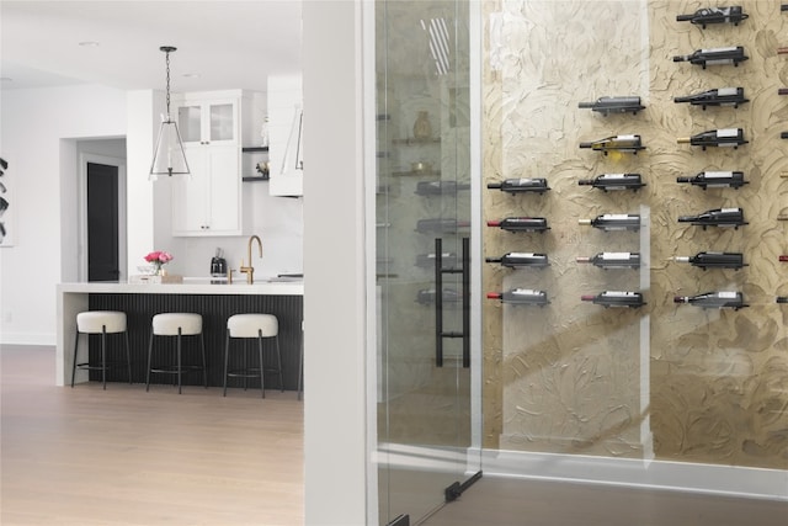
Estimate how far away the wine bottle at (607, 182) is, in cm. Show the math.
Opposite edges: (577, 184), (644, 182)
Actual size ≈ 24.7 cm
Apparent size = √((644 − 577)² + (184 − 182)²) = 67 px
Focal length ≈ 940 px
Distance from the camera = focal length × actual size ÷ apparent size = 940 × 24.7 ÷ 67 = 346.5 cm
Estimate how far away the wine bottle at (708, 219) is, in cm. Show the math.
Opposite edges: (677, 219), (744, 218)
Actual size ≈ 23.9 cm
Apparent size = √((744 − 677)² + (219 − 218)²) = 67 px
Distance from the camera = focal length × actual size ÷ apparent size = 940 × 23.9 ÷ 67 = 335.3 cm
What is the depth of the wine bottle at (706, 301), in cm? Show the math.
Opposite edges: (673, 300), (744, 300)
Actual size ≈ 25.4 cm
Apparent size = 744 − 673 = 71 px
Distance from the camera = focal length × actual size ÷ apparent size = 940 × 25.4 ÷ 71 = 336.3 cm
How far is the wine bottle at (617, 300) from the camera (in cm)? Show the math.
Opposite edges: (580, 298), (644, 300)
Actual size ≈ 23.6 cm
Apparent size = √((644 − 580)² + (300 − 298)²) = 64 px
Distance from the camera = focal length × actual size ÷ apparent size = 940 × 23.6 ÷ 64 = 346.6 cm
